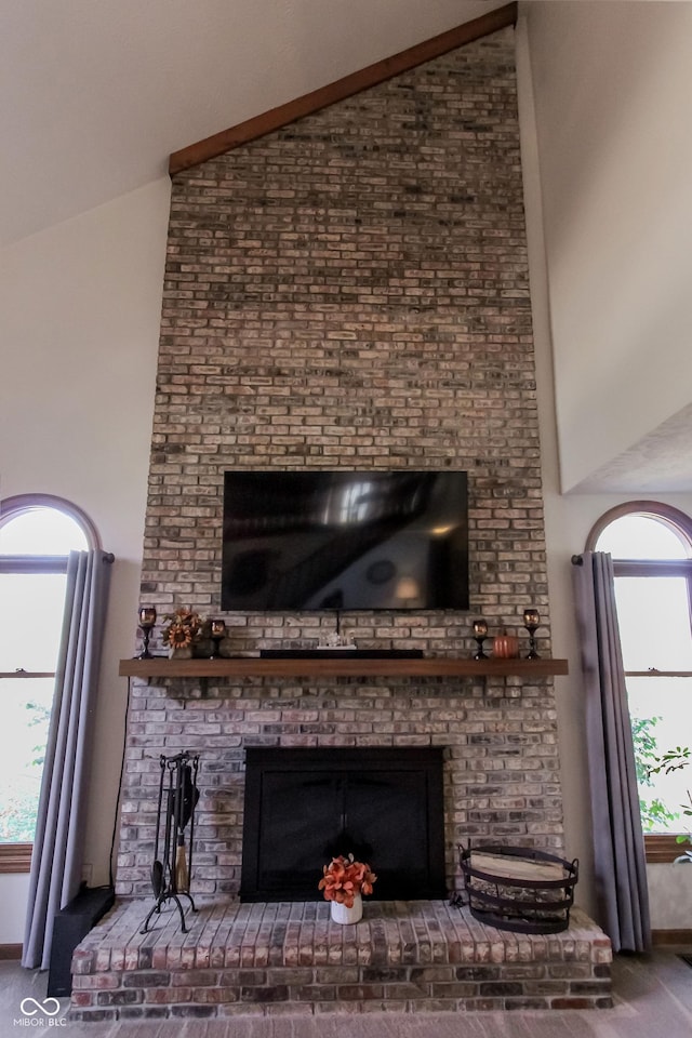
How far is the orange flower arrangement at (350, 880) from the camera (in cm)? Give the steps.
Endpoints: (319, 881), (376, 881)
Actual size ≈ 27.2 cm
Apparent size = 376 − 319 = 57 px
Focal length ≈ 600 px
Distance from the camera = focal length × actual size ÷ apparent size = 600 × 27.2 ÷ 57 = 286.3 cm
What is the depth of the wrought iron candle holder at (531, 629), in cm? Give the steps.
Endpoints: (531, 608), (531, 659)
Actual size ≈ 29.0 cm
Apparent size = 659 − 608 = 51 px
Distance from the camera = focal length × actual size ÷ apparent size = 600 × 29.0 ÷ 51 = 341.2 cm
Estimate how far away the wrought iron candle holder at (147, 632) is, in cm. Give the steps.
Endpoints: (147, 606), (147, 658)
Actual size ≈ 28.7 cm
Apparent size = 658 − 606 = 52 px
Distance from the camera = focal length × actual size ÷ apparent size = 600 × 28.7 ÷ 52 = 331.2 cm
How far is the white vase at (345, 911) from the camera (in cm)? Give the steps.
Endpoints: (329, 910), (363, 910)
Actual size ≈ 16.1 cm
Apparent size = 363 − 329 = 34 px
Distance from the camera = focal length × actual size ÷ apparent size = 600 × 16.1 ÷ 34 = 284.1 cm
